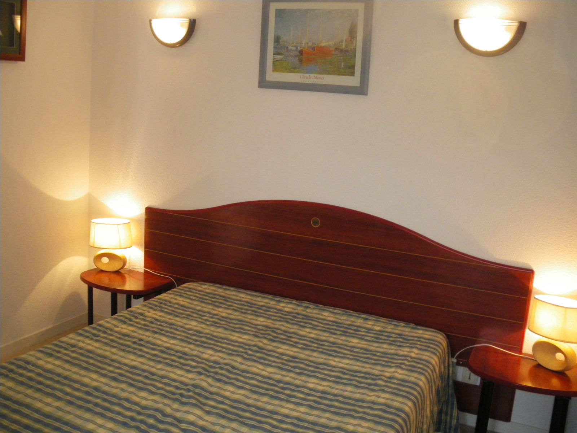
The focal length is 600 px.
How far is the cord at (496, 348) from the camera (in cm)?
276.6
